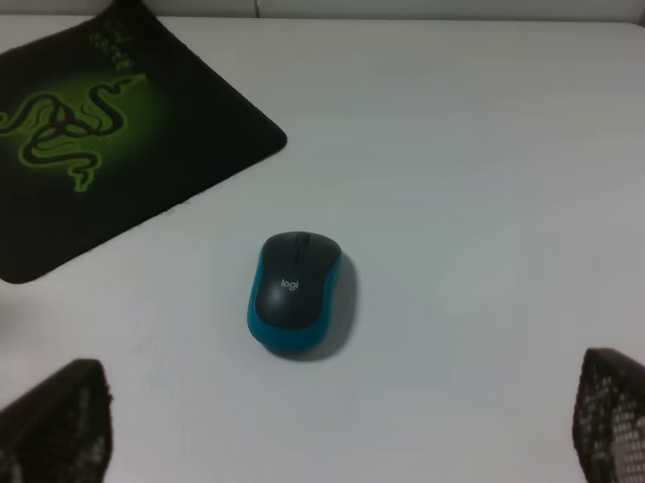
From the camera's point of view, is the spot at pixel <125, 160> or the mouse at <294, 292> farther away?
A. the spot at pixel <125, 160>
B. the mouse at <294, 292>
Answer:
A.
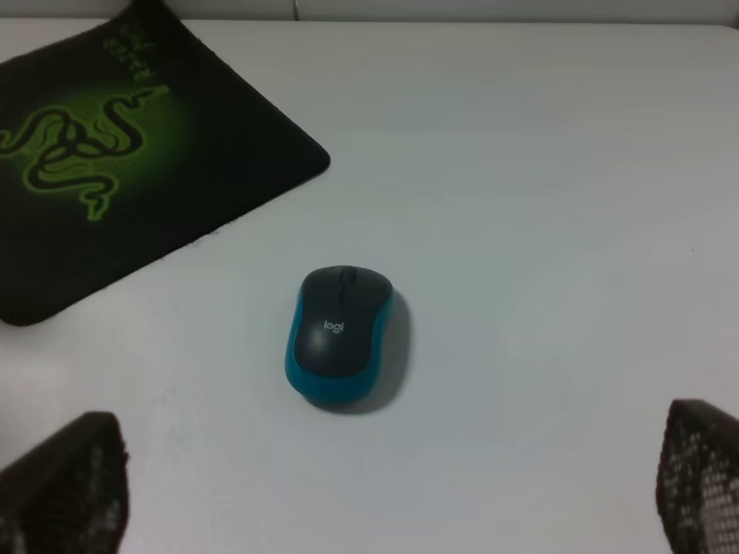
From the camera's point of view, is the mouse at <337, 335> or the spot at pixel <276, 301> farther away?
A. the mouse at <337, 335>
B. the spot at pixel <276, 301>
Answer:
B.
